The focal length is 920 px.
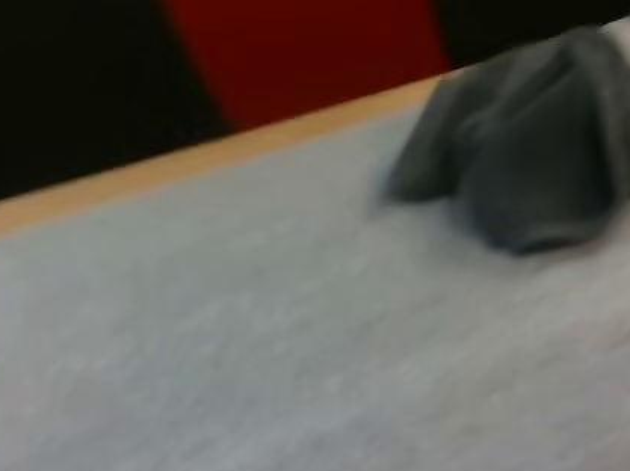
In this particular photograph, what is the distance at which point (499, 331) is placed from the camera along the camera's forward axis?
525mm

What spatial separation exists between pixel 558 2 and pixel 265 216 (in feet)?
2.402

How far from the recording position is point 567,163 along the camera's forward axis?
62.2cm

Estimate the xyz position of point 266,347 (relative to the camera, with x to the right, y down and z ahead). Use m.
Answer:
(-0.027, 0.063, 0.513)

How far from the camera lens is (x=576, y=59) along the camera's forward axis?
0.636 meters

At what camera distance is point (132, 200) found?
601mm

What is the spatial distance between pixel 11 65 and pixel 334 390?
547mm

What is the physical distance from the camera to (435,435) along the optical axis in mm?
473

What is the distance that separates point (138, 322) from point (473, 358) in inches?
7.52

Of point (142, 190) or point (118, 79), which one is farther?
point (118, 79)

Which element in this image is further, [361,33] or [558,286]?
[361,33]

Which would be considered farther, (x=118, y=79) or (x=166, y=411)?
(x=118, y=79)

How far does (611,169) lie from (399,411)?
233 millimetres

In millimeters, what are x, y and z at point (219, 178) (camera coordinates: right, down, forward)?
(-64, -38, 619)

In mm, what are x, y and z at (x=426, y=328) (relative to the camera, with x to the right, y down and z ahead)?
(64, 53, 526)

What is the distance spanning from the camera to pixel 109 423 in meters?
0.475

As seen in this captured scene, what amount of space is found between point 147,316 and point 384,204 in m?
0.174

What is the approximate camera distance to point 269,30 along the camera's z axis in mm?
1017

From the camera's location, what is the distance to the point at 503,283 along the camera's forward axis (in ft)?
1.814

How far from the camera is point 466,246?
1.891 ft

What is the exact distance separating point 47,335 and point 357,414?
0.179 meters
